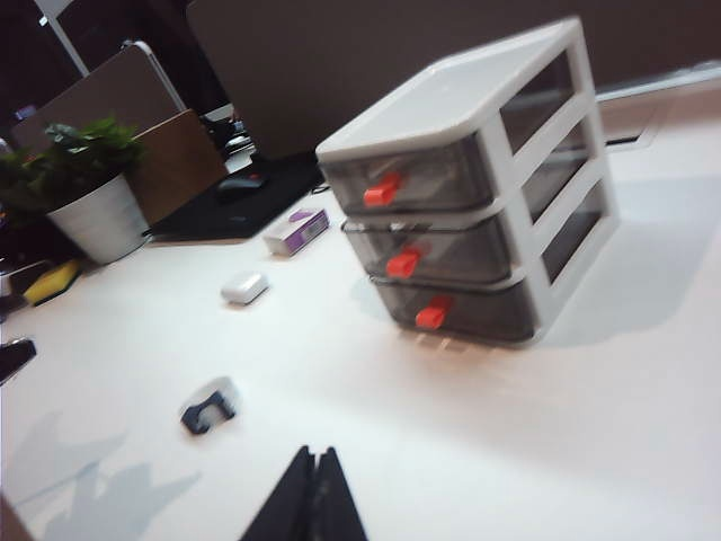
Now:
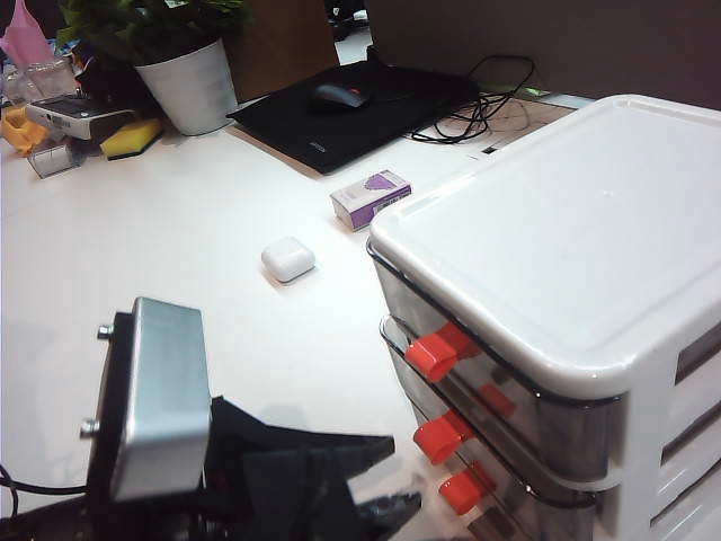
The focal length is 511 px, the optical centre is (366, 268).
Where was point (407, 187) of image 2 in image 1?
[322, 211]
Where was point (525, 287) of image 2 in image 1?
[416, 122]
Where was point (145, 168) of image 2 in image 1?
[78, 296]
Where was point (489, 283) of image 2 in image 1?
[397, 130]
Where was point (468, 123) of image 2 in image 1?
hidden
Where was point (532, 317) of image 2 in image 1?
[424, 126]
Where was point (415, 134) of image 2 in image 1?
[314, 190]
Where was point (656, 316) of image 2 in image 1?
[480, 98]
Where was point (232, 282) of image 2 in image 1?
[202, 321]
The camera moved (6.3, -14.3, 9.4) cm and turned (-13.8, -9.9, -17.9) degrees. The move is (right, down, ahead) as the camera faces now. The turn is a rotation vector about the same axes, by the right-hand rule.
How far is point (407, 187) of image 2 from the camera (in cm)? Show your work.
In image 1: (322, 211)
Lens distortion: small
With the camera's turn undone = (322, 211) rotated by (13.8, 9.9, 17.9) degrees = (451, 84)
Shift in y = 84 - 187 = -103 px
Pixels from centre = 84 - 268 = -184 px
Depth = (focal length * move down - pixels from centre * move ahead) / shift = (511 * (-14.3) - (-184) * 9.4) / (-103) = (-7307.3 - (-1729.6)) / (-103) = -5577.7 / (-103) = 54.2 cm
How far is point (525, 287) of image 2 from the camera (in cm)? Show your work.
In image 1: (416, 122)
Lens distortion: small
With the camera's turn undone = (416, 122) rotated by (13.8, 9.9, 17.9) degrees = (587, 10)
Shift in y = 10 - 287 = -277 px
Pixels from centre = 10 - 268 = -258 px
Depth = (focal length * move down - pixels from centre * move ahead) / shift = (511 * (-14.3) - (-258) * 9.4) / (-277) = (-7307.3 - (-2425.2)) / (-277) = -4882.1 / (-277) = 17.6 cm
